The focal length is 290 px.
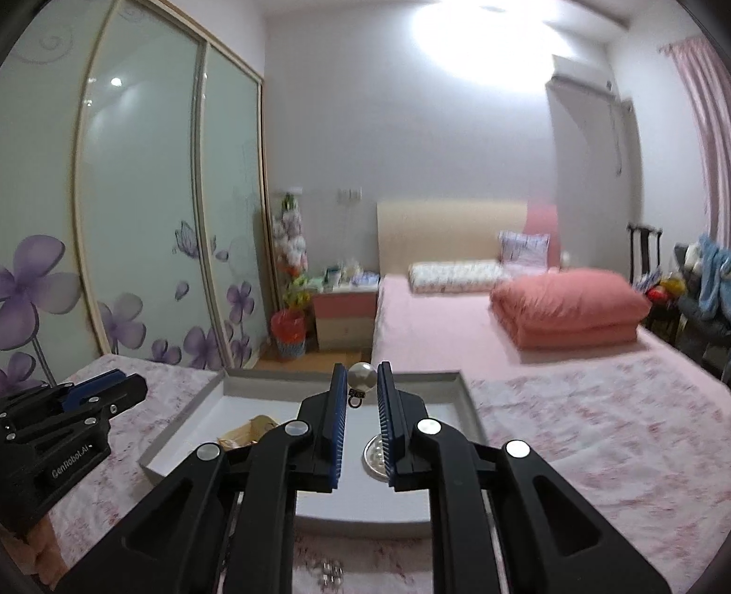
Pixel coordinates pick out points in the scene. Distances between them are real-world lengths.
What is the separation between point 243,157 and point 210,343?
4.333ft

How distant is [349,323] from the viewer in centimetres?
203.8

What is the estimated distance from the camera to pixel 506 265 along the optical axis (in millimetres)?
1946

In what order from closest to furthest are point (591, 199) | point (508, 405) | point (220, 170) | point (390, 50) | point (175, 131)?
point (508, 405) → point (175, 131) → point (220, 170) → point (390, 50) → point (591, 199)

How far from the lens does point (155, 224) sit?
3.459ft

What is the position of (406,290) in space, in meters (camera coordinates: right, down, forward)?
(0.264, -0.045, 1.875)

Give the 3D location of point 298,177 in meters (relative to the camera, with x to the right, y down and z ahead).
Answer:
(-0.533, -0.961, 2.142)

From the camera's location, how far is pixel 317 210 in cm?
220.2

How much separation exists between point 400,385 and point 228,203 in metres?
1.76

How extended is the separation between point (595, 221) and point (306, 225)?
2.60 metres

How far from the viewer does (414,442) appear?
69 mm

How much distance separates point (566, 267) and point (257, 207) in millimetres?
2554

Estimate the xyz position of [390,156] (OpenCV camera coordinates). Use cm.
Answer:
(19.5, -108.0, 204.2)

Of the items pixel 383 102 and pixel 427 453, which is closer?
pixel 427 453

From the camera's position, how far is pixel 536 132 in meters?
1.84

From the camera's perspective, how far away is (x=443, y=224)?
2070 mm

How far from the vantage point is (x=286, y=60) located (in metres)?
1.85

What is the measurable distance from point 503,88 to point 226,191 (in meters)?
2.33

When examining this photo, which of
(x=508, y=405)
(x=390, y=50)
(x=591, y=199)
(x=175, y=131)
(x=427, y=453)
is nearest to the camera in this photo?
(x=427, y=453)

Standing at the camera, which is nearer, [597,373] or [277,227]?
[597,373]

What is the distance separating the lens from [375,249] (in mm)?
2242

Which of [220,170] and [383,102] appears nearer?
[220,170]

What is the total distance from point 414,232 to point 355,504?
2.05 metres
